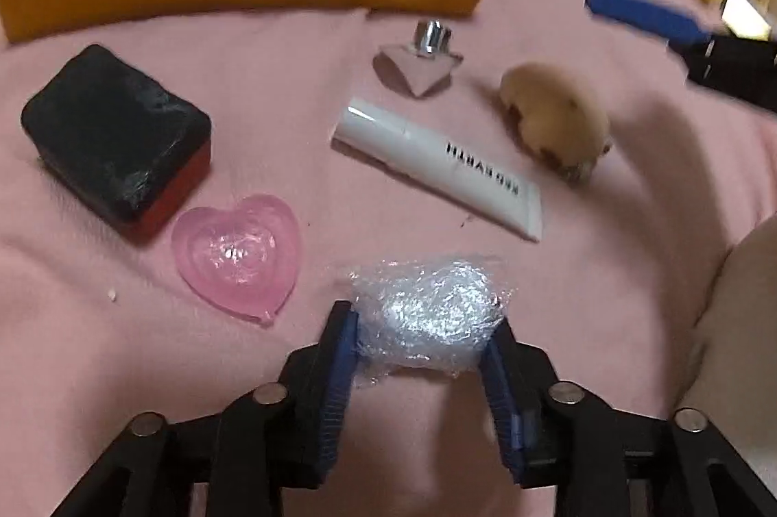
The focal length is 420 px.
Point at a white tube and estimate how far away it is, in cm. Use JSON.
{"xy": [438, 165], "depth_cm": 14.8}
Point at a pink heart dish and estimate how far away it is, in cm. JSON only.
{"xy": [239, 254], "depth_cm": 11.4}
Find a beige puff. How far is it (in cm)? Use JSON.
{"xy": [555, 117], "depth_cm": 17.4}
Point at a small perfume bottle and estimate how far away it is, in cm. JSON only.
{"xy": [421, 62], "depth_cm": 16.4}
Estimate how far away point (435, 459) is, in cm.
11.3
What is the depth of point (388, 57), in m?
0.18
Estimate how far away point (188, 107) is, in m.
0.11
